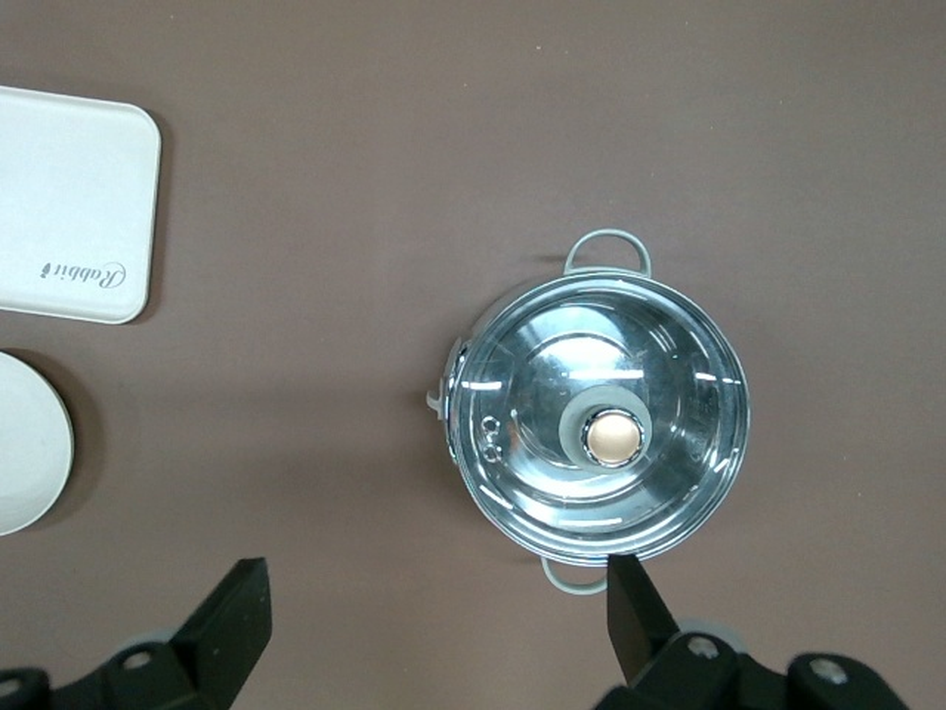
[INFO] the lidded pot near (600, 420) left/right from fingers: right by 10 centimetres
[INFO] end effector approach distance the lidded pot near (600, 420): 24 centimetres
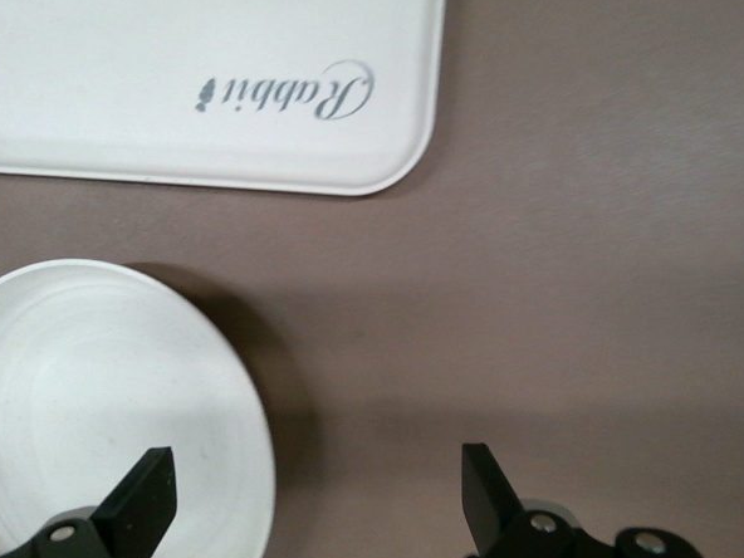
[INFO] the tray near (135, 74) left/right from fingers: left by 10 centimetres
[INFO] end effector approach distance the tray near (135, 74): 10 centimetres
